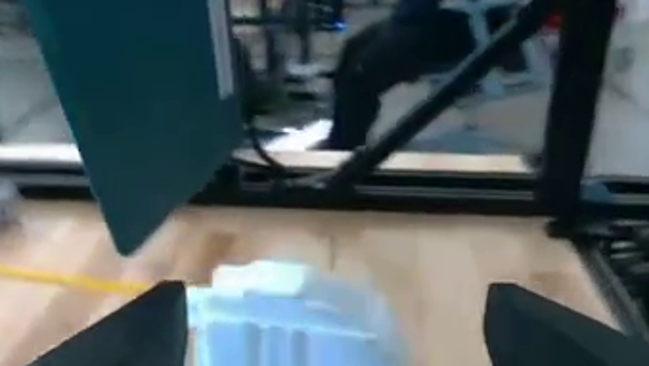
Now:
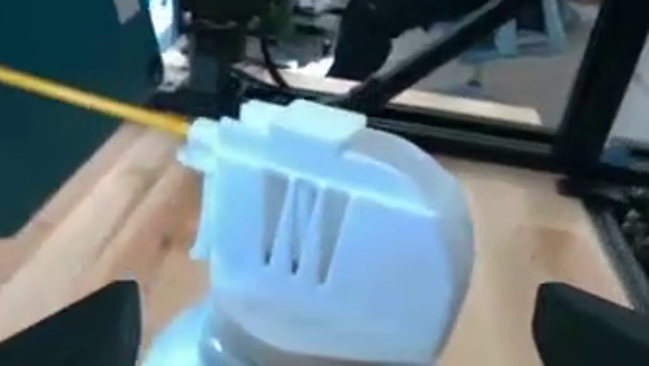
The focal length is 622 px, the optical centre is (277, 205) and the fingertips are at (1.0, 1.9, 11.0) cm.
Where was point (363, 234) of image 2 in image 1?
[323, 358]
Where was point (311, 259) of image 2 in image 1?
out of view
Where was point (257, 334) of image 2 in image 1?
out of view
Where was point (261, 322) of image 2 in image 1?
out of view
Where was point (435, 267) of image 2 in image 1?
out of view
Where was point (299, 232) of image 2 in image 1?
[277, 364]
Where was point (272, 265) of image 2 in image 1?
out of view
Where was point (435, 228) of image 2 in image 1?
[374, 346]
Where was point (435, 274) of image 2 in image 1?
out of view
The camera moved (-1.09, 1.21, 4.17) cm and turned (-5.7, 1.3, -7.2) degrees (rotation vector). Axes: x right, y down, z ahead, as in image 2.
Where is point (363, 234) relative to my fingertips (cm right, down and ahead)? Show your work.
Same point in image 1: (323, 358)
Lens distortion: small
Without the rotation = (323, 358) rotated by (5.7, -1.3, 7.2) degrees = (293, 297)
Disparity in x = 293 − 363 = -70 px
Pixels from centre = 293 − 277 = 16 px
Depth = (focal length × move right − pixels from centre × move ahead) ÷ disparity = (622 × (-1.09) − 16 × 4.17) ÷ (-70) = (-677.98 − 66.72) ÷ (-70) = -744.7 ÷ (-70) = 10.6 cm
Right of the camera = (x − centre x) × depth ÷ focal length = (363 − 277) × 10.6 ÷ 622 = 1.5 cm
Down from the camera = (y − centre y) × depth ÷ focal length = (234 − 205) × 10.6 ÷ 622 = 0.5 cm
Offset = (right, down, depth) − fingertips = (1.5, 0.5, 10.6) − (1.0, 1.9, 11.0) = (0.5, -1.4, -0.4) cm
Would closing now pinch that exact spot? maybe
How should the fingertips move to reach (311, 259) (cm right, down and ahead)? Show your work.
Same point in image 1: out of view, so can't triangulate
Depth ≈ 10.6 cm
Right of the camera = (x − centre x) × depth ÷ focal length = (311 − 277) × 10.6 ÷ 622 = 0.6 cm
Down from the camera = (y − centre y) × depth ÷ focal length = (259 − 205) × 10.6 ÷ 622 = 0.9 cm
Offset = (right, down, depth) − fingertips = (0.6, 0.9, 10.6) − (1.0, 1.9, 11.0) = (-0.4, -1.0, -0.4) cm
Would closing now pinch that exact spot? maybe
